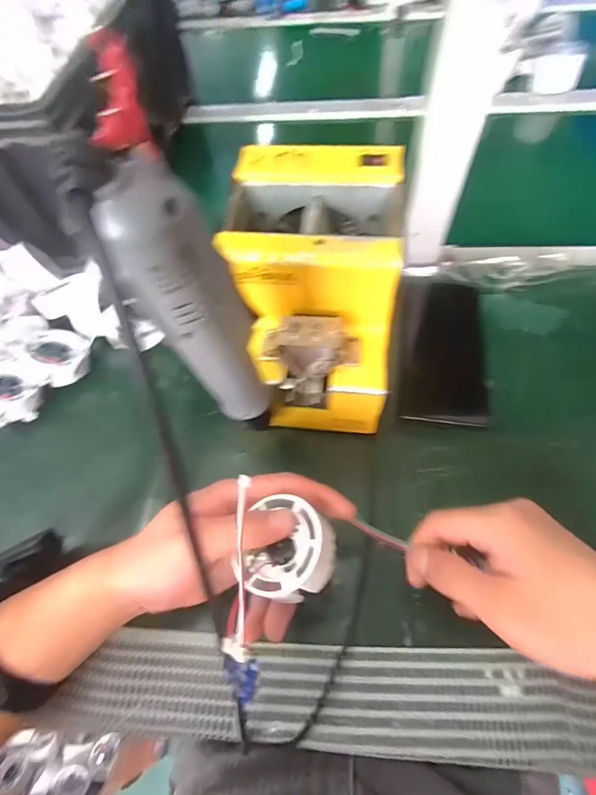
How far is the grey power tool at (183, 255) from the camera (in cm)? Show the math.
Edge pixels: (92, 41), (264, 415)
Physical size across the line of sight ≈ 19.0 cm
Size in the image = √((264 − 92)² + (415 − 41)²) = 412 px
Focal length ≈ 400 px
Distance from the camera = focal length × physical size ÷ size in the image = 400 × 19.0 ÷ 412 = 18.4 cm
